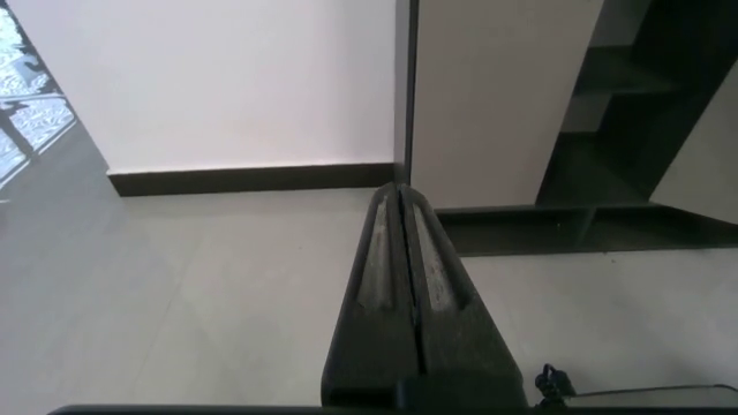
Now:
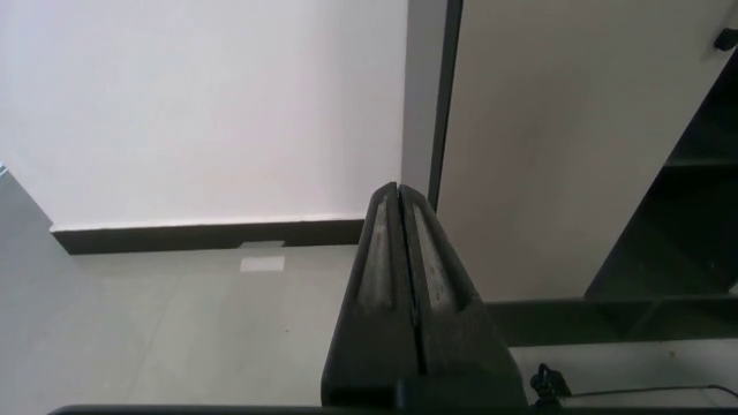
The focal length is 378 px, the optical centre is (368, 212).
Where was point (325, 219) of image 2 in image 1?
[333, 164]
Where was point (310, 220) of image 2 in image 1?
[320, 165]
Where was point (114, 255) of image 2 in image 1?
[157, 196]
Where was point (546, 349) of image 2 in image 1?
[511, 258]
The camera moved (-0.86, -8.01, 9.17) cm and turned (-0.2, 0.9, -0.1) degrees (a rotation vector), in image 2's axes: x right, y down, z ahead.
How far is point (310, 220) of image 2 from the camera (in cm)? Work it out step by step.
In image 1: (320, 165)
Lens distortion: small
With the camera's turn undone = (320, 165) rotated by (0.2, -0.9, 0.1) degrees = (314, 163)
Parallax in y = 163 − 220 = -57 px
Pixels from centre = 163 − 212 = -49 px
Depth = (focal length × move down − pixels from centre × move ahead) / parallax = (378 × (-8.01) − (-49) × 9.17) / (-57) = (-3027.78 − (-449.33)) / (-57) = -2578.45 / (-57) = 45.2 cm
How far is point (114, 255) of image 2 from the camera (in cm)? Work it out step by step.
In image 1: (157, 196)
Lens distortion: small
With the camera's turn undone = (157, 196) rotated by (0.2, -0.9, 0.1) degrees = (149, 194)
Parallax in y = 194 − 255 = -61 px
Pixels from centre = 194 − 212 = -18 px
Depth = (focal length × move down − pixels from centre × move ahead) / parallax = (378 × (-8.01) − (-18) × 9.17) / (-61) = (-3027.78 − (-165.06)) / (-61) = -2862.72 / (-61) = 46.9 cm
